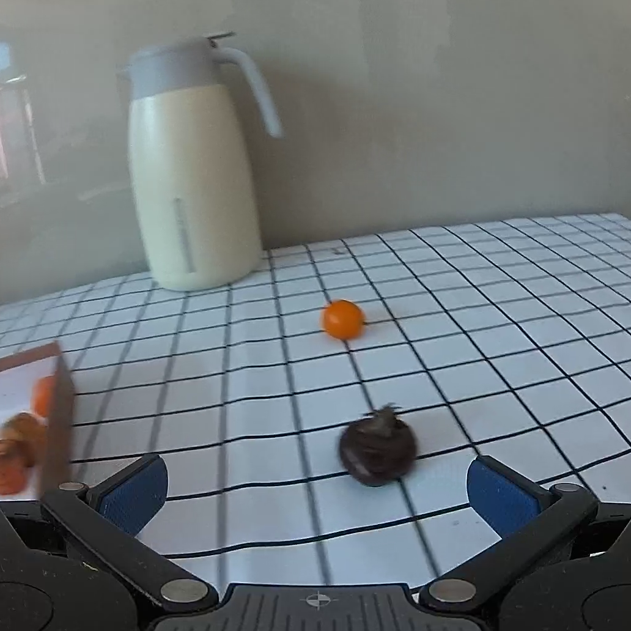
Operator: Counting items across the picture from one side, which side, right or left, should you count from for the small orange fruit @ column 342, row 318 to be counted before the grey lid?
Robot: Right.
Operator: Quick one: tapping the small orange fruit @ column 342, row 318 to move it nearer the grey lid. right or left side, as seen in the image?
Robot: Right.
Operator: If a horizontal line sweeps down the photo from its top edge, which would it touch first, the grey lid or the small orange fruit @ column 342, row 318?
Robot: The grey lid.
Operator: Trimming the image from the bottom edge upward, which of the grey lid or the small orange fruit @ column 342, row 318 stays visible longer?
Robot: The grey lid.
